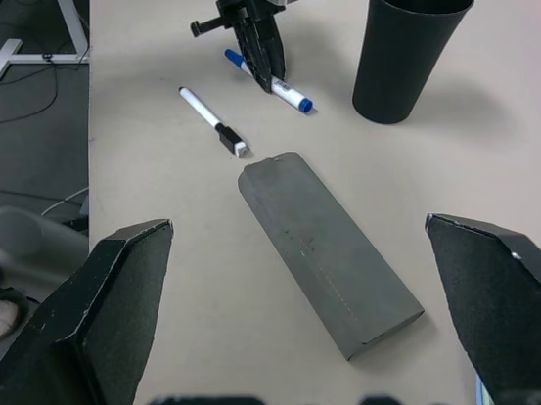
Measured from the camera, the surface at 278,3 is 31.3cm away.
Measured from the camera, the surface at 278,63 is 38.4cm away.
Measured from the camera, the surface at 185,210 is 29.8cm away.
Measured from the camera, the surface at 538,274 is 6.9cm away.
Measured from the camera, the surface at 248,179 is 28.8cm away.
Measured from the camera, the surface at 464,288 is 8.8cm away.
